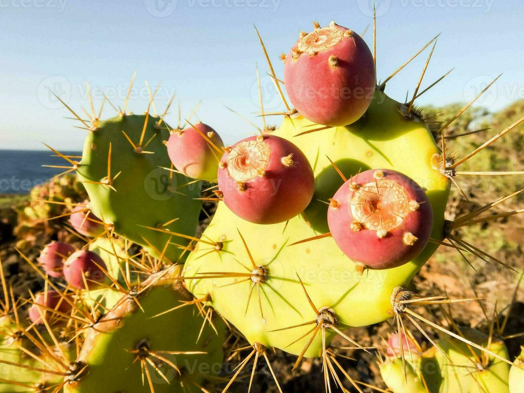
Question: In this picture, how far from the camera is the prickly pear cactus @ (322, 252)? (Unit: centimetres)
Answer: 22.8 centimetres.

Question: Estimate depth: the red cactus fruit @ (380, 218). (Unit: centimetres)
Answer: 16.2 centimetres.

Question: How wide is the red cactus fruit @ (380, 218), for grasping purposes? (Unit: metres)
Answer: 0.042 metres.

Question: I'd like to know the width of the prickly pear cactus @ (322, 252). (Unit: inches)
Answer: 4.4 inches.

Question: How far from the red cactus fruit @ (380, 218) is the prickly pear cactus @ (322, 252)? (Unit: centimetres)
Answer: 7.1 centimetres.

